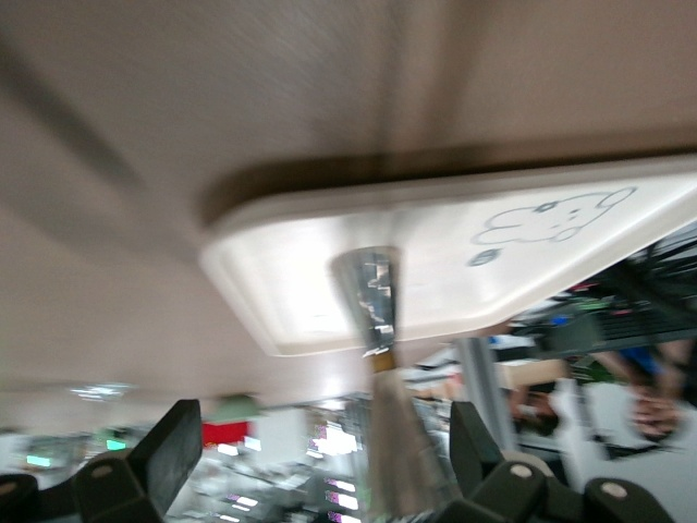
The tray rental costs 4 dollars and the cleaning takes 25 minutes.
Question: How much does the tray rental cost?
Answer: 4 dollars

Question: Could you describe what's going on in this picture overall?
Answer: The view looks upside down, with a brownish surface filling the top and a white tray with a cartoon outline resting on it. A shiny, flared metal object with a tan lower part is in the middle, between two dark gripper fingers. The background is a blurry, cluttered room with bright lights and what looks like a person's arms on the right.

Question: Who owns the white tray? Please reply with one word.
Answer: Unknown

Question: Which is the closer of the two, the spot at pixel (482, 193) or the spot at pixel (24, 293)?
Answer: spot at pixel (482, 193)

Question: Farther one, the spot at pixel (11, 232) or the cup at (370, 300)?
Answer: cup at (370, 300)

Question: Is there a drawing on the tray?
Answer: Yes, a line drawing.

